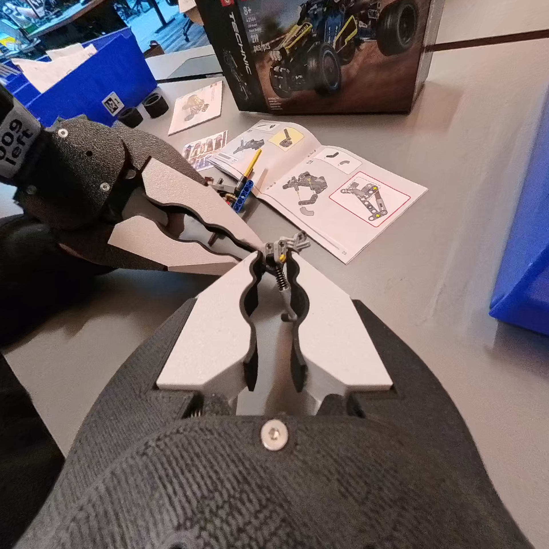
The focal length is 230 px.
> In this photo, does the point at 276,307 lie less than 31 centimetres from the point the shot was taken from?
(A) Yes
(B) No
(A)
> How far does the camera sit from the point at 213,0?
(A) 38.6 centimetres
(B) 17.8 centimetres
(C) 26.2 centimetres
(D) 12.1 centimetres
(C)
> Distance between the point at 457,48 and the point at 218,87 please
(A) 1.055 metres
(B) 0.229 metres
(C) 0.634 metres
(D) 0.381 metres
(D)
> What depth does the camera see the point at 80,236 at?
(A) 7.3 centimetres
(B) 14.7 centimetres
(B)
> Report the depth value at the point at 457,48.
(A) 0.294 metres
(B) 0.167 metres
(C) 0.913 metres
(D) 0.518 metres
(A)
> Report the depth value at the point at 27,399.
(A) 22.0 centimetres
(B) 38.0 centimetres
(A)
